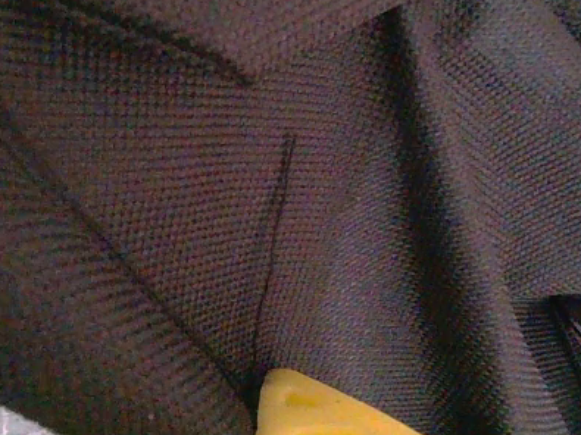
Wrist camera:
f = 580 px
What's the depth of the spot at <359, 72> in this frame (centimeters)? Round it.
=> 13 cm.
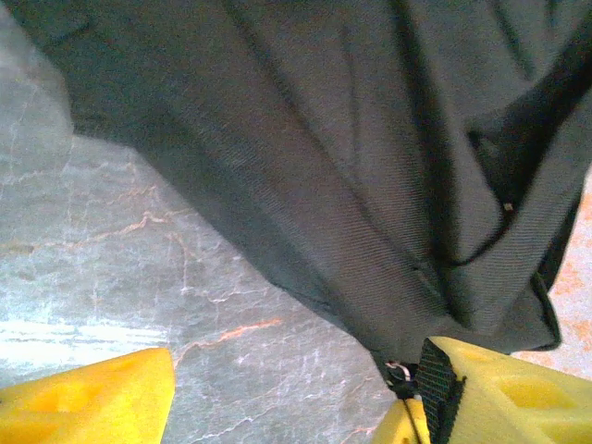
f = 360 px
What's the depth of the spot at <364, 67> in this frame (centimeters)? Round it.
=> 12 cm.
